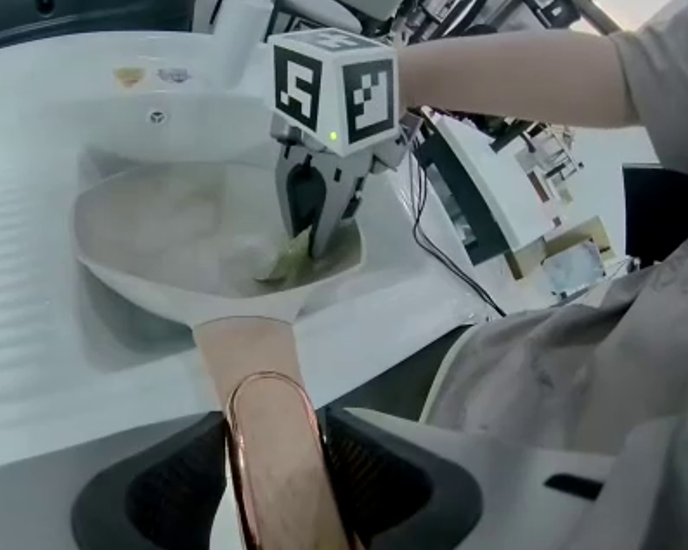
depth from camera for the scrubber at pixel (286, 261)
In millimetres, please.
The depth is 269 millimetres.
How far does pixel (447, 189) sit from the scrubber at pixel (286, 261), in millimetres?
approx 617 millimetres
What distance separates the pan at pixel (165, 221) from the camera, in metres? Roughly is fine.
I'd say 0.27 metres.
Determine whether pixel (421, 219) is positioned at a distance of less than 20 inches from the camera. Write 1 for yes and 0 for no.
1
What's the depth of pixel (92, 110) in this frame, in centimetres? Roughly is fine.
I'd estimate 18 centimetres.
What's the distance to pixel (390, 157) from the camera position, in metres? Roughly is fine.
Its depth is about 0.22 metres.
